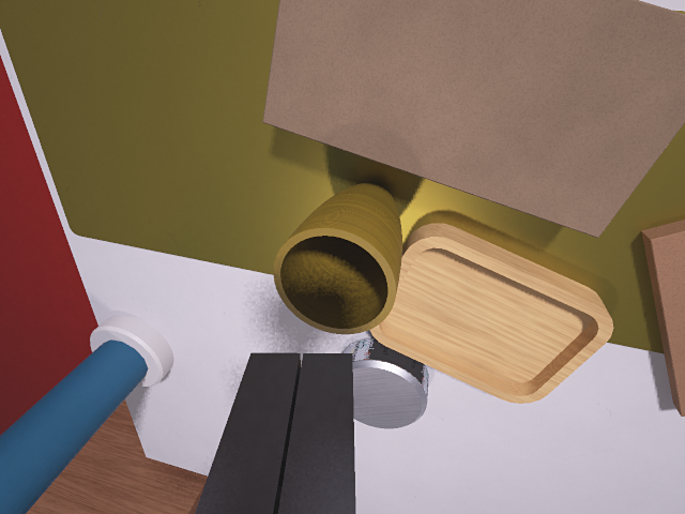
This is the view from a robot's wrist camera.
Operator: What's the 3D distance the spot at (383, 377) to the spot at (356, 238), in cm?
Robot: 17.9
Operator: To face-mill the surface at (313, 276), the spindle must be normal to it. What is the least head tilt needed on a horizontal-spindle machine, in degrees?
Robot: 3
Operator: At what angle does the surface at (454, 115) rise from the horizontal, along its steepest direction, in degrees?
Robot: 0
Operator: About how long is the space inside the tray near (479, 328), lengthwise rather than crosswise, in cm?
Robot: 13.5
